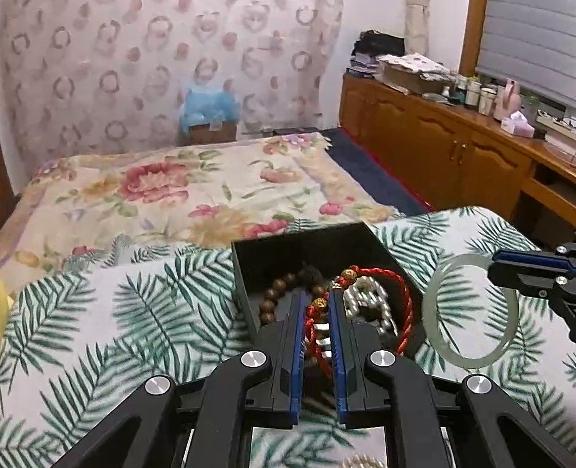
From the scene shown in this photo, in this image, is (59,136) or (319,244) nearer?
(319,244)

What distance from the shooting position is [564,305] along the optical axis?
0.111 metres

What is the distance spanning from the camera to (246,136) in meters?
2.057

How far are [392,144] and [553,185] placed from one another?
3.347ft

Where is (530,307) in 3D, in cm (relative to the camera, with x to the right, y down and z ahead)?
(27.3, 8.9, 26.9)

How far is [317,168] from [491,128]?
842 millimetres

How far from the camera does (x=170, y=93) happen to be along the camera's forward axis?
1726mm

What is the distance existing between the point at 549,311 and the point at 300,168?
100.6 cm

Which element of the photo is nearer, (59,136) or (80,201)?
(80,201)

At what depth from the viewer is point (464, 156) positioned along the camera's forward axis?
50.57 inches

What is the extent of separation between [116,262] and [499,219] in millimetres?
764

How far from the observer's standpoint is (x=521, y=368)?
0.691 ft

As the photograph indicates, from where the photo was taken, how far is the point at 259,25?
165.5cm

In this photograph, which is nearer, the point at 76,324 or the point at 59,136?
the point at 76,324

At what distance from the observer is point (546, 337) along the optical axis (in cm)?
23.3

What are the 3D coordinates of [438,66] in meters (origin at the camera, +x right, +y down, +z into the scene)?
(0.884, -1.008, 1.508)

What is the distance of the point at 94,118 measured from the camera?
5.222 ft

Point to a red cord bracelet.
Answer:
(401, 306)
